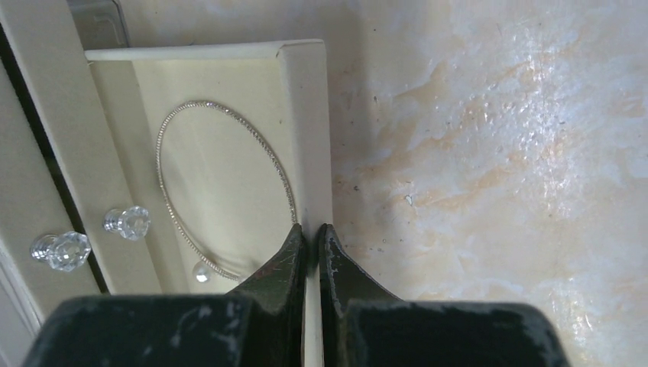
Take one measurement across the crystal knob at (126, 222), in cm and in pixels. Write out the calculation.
Physical size ≈ 1.7 cm
Edge pixels: (122, 236), (131, 207)
Size in the image = √((131 − 122)² + (236 − 207)²) = 30 px
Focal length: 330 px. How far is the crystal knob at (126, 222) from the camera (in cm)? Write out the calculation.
Distance = focal length × physical size / size in the image = 330 × 1.7 / 30 = 18.7 cm
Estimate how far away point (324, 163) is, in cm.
15.4
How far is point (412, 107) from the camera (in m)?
0.166
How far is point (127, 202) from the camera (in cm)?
19.4
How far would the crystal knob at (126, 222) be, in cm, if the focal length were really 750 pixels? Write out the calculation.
Distance = focal length × physical size / size in the image = 750 × 1.7 / 30 = 42.5 cm
